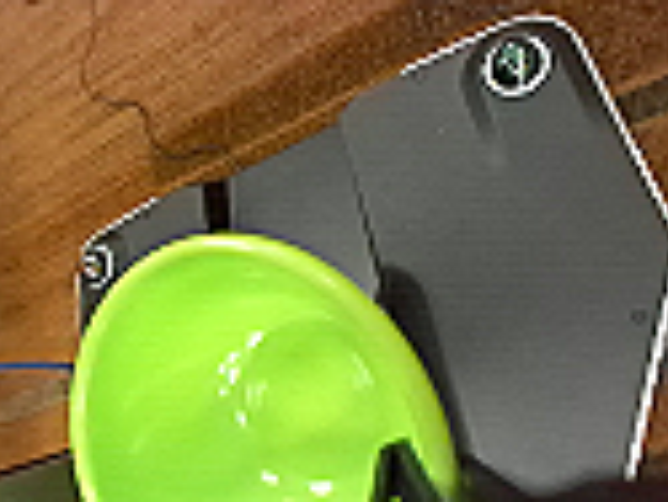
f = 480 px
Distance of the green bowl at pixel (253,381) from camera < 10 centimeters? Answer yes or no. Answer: no
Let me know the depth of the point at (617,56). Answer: 60.0 centimeters, roughly.
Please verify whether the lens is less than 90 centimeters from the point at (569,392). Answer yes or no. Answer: yes
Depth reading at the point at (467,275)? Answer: 41.3 centimeters.
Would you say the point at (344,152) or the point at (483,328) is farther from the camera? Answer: The point at (344,152) is deeper.
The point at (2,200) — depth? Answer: Roughly 117.6 centimeters from the viewpoint.
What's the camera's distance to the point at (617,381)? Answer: Approximately 34.5 centimeters.
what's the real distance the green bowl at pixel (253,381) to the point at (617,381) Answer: I get 29.8 centimeters.
